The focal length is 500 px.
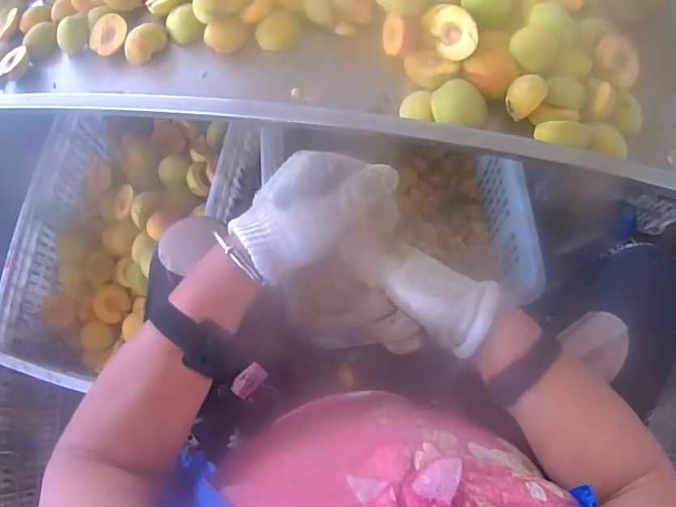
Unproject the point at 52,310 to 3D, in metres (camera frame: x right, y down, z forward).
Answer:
(-0.488, 0.096, 0.746)

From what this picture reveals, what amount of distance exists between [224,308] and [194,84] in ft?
1.11

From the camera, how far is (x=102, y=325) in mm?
725

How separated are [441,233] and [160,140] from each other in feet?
1.70

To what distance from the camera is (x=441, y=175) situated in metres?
0.85

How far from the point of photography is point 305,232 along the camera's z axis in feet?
1.19

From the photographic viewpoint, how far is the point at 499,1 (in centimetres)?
50.8

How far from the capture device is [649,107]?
59.1 cm

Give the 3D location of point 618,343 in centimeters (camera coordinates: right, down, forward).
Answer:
(24.0, 7.6, 37.1)

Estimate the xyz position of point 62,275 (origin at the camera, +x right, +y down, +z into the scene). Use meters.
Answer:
(-0.469, 0.037, 0.757)

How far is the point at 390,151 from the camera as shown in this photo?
0.89 metres

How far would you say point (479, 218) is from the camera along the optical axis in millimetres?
813

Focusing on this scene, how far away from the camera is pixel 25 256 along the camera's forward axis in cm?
70.0

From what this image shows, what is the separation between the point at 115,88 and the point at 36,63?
200mm

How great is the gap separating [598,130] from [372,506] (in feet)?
1.44

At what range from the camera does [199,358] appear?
34.6 cm
